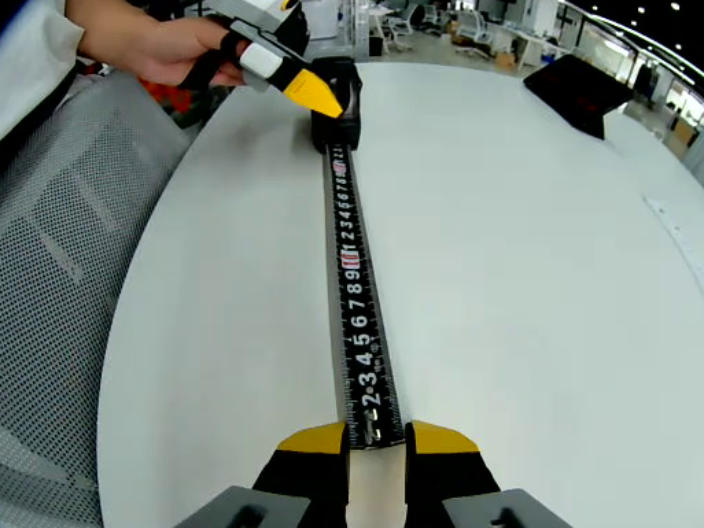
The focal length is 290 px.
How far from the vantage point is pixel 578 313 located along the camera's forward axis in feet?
0.501

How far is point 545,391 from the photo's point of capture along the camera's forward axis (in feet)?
0.414

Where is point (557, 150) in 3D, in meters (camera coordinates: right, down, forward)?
(0.256, -0.150, 0.280)

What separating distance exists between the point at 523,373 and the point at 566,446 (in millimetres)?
54

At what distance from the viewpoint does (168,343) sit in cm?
15.6

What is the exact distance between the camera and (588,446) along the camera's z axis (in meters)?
0.100

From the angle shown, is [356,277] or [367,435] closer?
[367,435]

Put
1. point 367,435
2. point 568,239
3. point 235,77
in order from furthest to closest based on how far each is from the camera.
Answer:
point 235,77 → point 568,239 → point 367,435

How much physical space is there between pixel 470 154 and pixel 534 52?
4.804 metres

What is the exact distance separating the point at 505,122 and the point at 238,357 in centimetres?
39.7

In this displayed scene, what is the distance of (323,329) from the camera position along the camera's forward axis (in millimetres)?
159

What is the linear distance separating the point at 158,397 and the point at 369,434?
129 mm

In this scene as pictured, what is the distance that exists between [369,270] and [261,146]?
20.8cm

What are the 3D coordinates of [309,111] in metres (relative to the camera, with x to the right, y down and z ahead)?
(-0.058, -0.197, 0.337)

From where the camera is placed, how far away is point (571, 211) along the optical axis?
0.695ft

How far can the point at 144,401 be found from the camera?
131 mm

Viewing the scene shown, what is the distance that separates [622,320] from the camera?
144 mm

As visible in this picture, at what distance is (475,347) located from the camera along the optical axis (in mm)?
147

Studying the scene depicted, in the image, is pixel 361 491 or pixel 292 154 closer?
pixel 361 491

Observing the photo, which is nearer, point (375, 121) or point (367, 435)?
point (367, 435)

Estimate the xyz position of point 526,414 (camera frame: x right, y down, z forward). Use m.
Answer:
(0.092, 0.081, 0.120)

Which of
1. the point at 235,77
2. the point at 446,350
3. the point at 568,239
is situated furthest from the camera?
the point at 235,77

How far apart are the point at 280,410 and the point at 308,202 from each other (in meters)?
0.154
